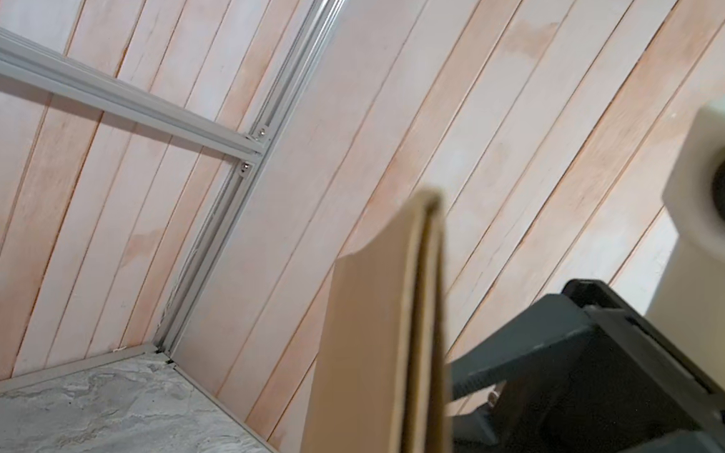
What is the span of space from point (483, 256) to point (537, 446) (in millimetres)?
611

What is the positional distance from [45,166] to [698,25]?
0.847 meters

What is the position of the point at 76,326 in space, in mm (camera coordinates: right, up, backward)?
(-415, -140, -689)

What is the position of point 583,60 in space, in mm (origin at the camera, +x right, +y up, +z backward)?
(320, 219, -736)

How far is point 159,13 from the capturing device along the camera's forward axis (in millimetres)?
597

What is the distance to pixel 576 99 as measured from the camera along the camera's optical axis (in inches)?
28.94

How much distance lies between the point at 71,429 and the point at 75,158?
0.310 m

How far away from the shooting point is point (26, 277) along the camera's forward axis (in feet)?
1.920

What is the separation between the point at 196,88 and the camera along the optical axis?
2.272 feet

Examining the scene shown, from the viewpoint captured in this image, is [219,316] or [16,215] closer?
[16,215]

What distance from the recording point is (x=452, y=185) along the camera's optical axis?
2.539ft

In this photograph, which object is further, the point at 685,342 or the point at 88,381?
the point at 88,381

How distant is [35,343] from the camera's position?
2.080 feet

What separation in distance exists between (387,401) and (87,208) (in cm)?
64.5

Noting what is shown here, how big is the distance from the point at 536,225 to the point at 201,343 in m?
0.610

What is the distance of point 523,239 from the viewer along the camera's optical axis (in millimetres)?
742

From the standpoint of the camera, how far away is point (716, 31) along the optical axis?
693 mm

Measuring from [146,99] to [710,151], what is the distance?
0.610m

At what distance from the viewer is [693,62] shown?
69.7 centimetres

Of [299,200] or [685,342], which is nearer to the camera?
[685,342]

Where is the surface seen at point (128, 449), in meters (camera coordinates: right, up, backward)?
(-0.304, -0.273, -0.591)

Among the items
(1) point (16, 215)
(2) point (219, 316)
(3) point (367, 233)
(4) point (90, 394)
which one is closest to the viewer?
(1) point (16, 215)

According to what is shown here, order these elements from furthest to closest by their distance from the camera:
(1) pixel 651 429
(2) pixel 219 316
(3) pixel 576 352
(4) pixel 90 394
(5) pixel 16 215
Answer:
(2) pixel 219 316 > (4) pixel 90 394 > (5) pixel 16 215 > (3) pixel 576 352 > (1) pixel 651 429
